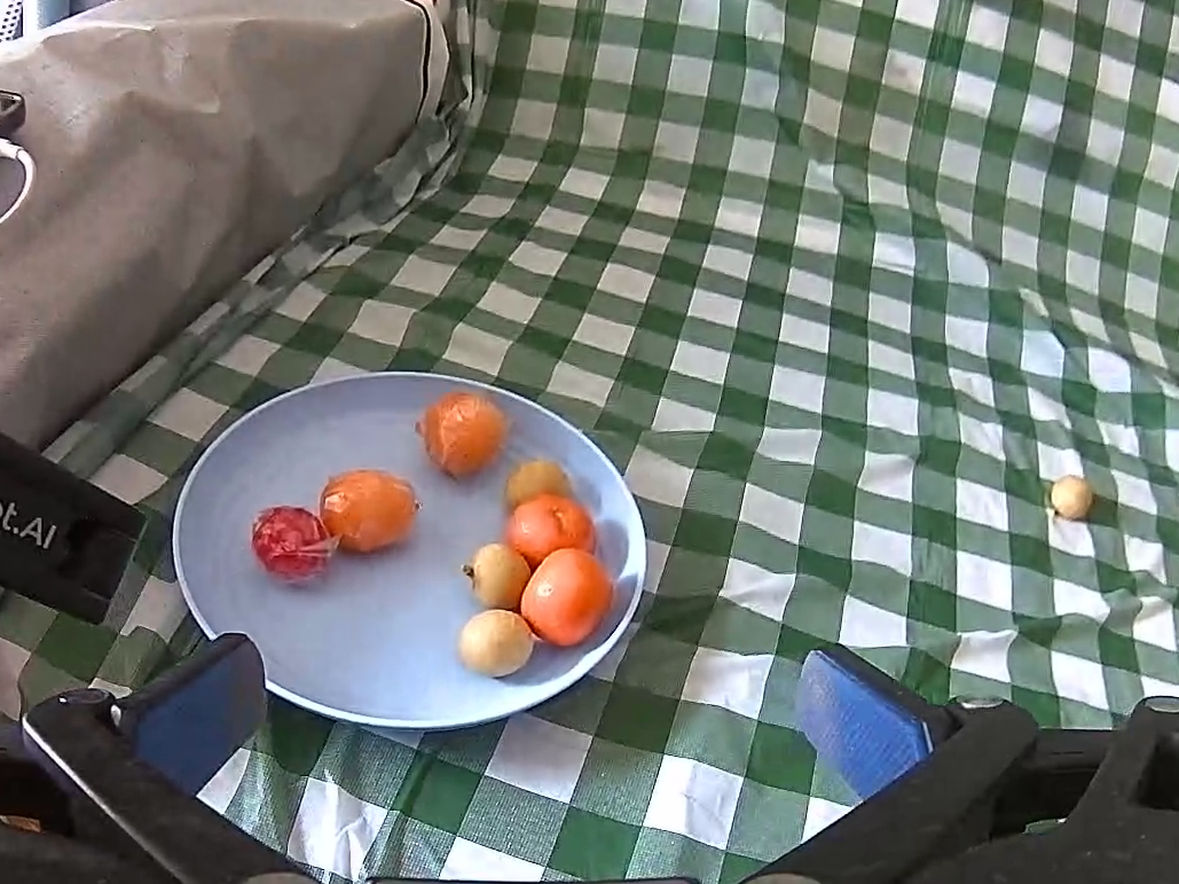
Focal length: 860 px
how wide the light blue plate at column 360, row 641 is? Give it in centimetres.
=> I'd say 19.5 centimetres.
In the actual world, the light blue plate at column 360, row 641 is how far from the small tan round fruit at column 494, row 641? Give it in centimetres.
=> Just about 5.5 centimetres.
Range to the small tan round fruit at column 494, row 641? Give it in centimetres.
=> Around 31.9 centimetres.
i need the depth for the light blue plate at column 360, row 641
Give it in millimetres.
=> 329 millimetres or so.
